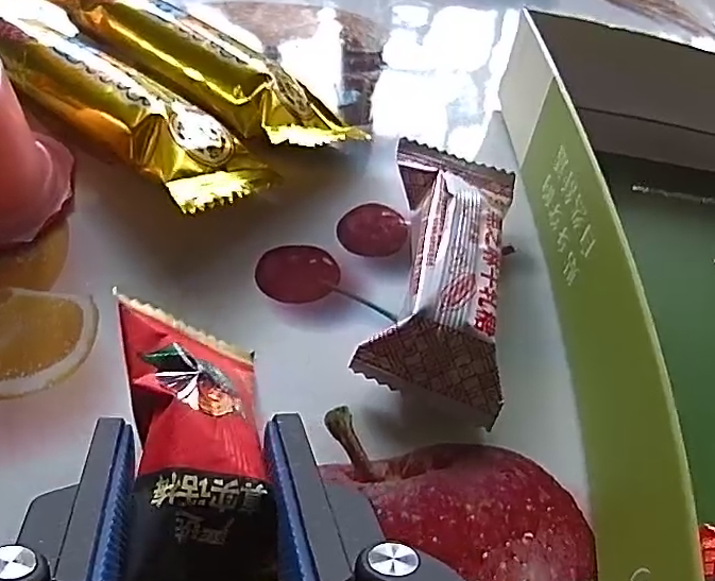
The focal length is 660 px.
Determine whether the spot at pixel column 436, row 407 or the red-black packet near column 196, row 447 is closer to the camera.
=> red-black packet near column 196, row 447
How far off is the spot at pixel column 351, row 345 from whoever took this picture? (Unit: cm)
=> 15.2
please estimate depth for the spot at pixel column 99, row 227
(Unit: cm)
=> 16.2
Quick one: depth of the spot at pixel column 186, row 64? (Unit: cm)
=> 18.3
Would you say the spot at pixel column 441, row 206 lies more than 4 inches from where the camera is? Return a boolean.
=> True
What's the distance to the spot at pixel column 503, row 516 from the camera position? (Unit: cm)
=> 13.3
